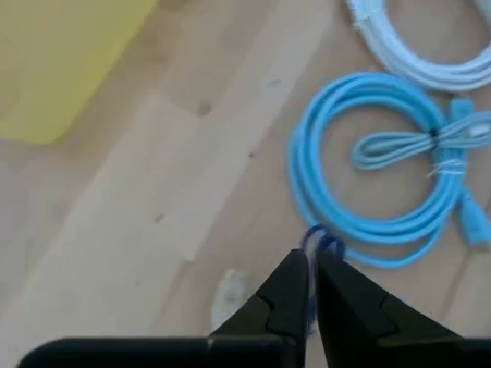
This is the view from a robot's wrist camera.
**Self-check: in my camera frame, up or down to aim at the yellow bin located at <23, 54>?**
up

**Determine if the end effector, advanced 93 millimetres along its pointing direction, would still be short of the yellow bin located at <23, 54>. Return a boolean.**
true

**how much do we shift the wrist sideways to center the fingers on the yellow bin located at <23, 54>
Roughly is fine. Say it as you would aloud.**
one hundred ninety-two millimetres to the left

